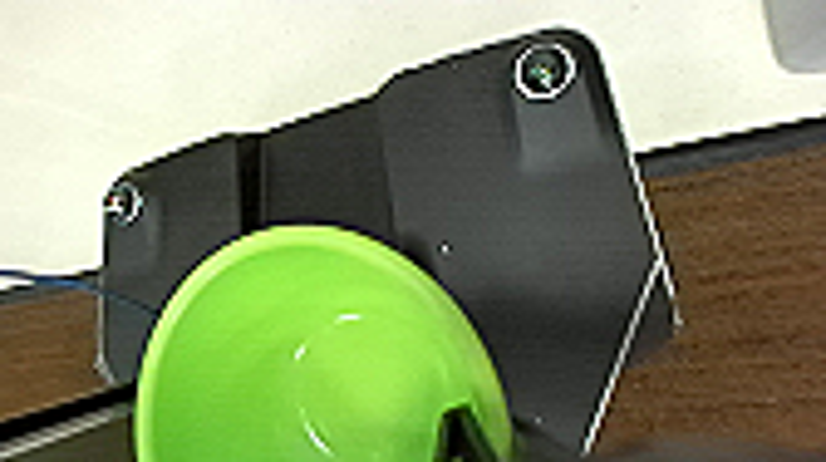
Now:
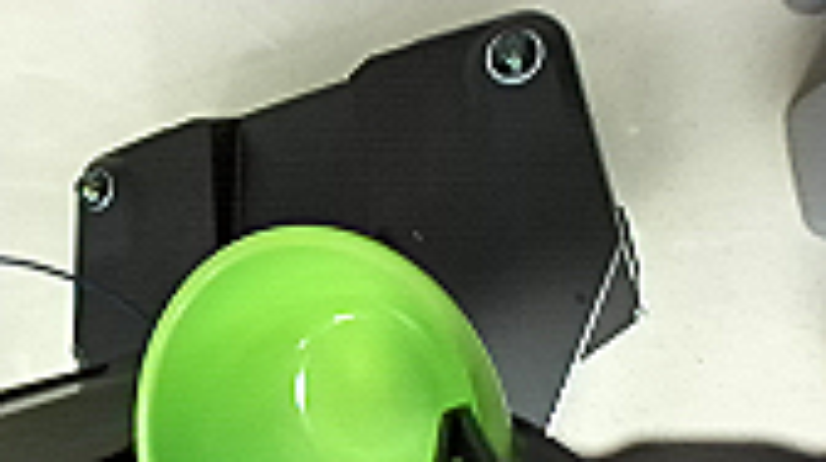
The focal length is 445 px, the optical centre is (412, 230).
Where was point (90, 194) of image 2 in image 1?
[117, 207]
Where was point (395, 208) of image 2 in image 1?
[423, 223]
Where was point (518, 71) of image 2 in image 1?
[548, 86]
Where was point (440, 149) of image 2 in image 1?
[468, 164]
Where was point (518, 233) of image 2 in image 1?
[550, 249]
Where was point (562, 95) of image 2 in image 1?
[594, 110]
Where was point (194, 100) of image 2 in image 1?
[218, 117]
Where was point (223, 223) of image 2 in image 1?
hidden
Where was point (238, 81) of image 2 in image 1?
[262, 98]
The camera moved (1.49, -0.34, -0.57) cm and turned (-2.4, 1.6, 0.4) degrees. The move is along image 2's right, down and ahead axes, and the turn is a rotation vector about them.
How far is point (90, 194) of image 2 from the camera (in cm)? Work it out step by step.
Same point in image 1: (117, 207)
Lens distortion: small
Without the rotation = (117, 207) rotated by (2.4, -1.6, -0.4) degrees = (98, 190)
Parallax in x = 98 − 90 = 8 px, too small to triangulate
Depth by eye ≈ 57.1 cm
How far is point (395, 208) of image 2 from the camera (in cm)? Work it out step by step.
Same point in image 1: (423, 223)
Lens distortion: small
Without the rotation = (423, 223) rotated by (2.4, -1.6, -0.4) degrees = (410, 204)
Parallax in x = 410 − 395 = 15 px
Pixels from centre = 410 − 412 = -2 px
Depth = (focal length × move right − pixels from centre × move ahead) / parallax = (445 × 1.49 − (-2) × (-0.57)) / 15 = (663.05 − 1.14) / 15 = 661.91 / 15 = 44.1 cm
